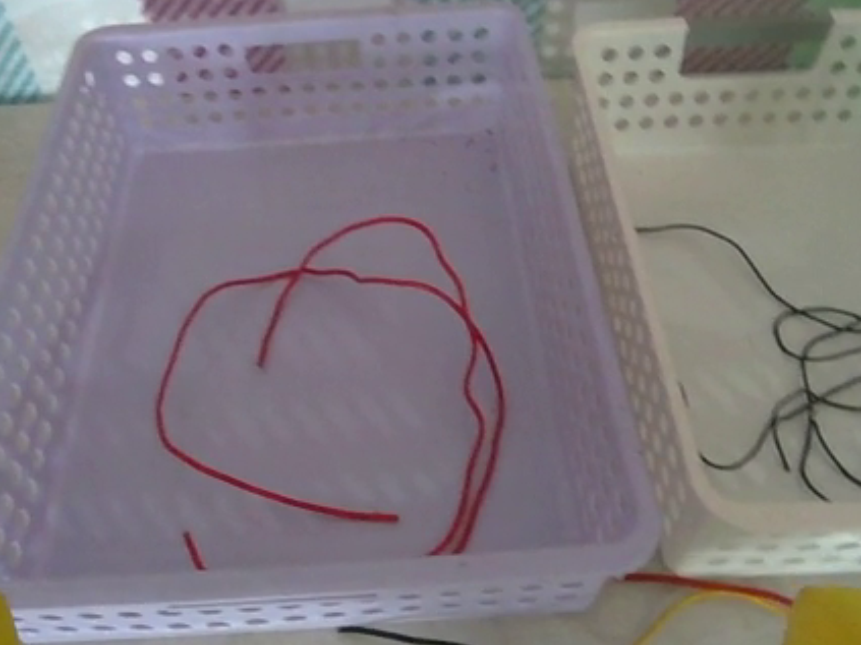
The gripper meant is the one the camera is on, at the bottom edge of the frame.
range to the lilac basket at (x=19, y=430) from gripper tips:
0.295 m
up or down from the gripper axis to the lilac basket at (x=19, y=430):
down
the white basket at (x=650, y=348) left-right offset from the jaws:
0.099 m to the right
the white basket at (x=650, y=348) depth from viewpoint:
0.310 m
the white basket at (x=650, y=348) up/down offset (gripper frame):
0.070 m down
